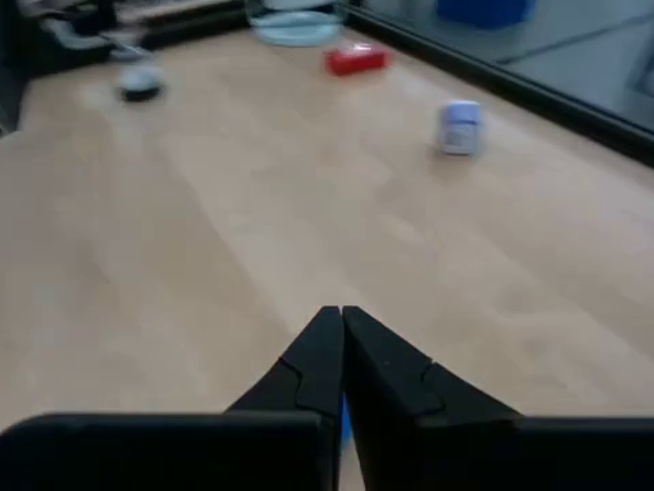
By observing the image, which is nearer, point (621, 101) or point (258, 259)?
point (258, 259)

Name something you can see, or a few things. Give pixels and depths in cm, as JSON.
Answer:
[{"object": "red block", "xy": [356, 57], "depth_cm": 47.0}]

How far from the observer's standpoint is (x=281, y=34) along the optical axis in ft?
1.755

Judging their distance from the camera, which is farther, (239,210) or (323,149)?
(323,149)

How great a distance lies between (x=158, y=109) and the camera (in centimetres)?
42.4

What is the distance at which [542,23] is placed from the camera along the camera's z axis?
9.694 feet

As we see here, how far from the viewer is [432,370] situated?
2.85 inches

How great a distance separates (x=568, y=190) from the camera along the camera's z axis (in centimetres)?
32.7

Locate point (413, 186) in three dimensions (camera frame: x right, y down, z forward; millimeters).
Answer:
(63, -44, 332)

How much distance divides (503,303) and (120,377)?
0.209 metres

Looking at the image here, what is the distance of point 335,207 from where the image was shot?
314 millimetres

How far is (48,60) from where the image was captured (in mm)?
480

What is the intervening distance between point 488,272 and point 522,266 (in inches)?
0.87

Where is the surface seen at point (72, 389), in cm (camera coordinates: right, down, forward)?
(-12.7, 7.2, 21.1)

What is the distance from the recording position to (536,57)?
8.461 feet

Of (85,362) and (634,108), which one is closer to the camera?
(85,362)

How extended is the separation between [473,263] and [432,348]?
69mm

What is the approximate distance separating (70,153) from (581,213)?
1.320 ft
